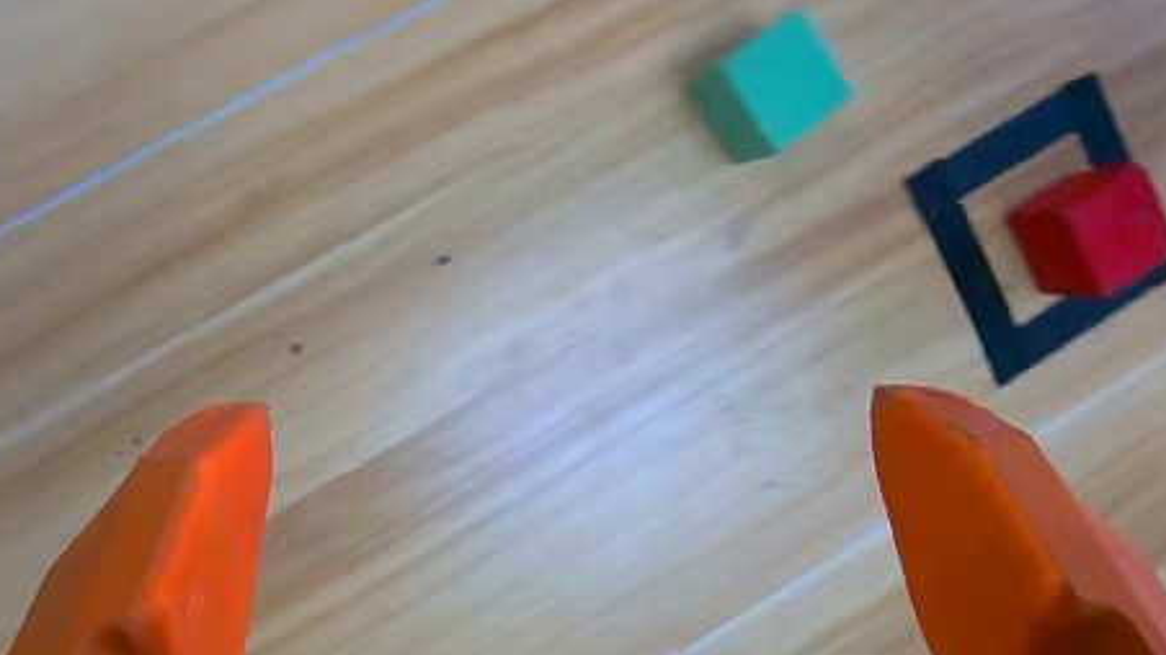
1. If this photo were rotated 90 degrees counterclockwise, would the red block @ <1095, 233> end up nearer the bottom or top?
Top.
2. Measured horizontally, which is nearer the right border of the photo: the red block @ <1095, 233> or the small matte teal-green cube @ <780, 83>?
The red block.
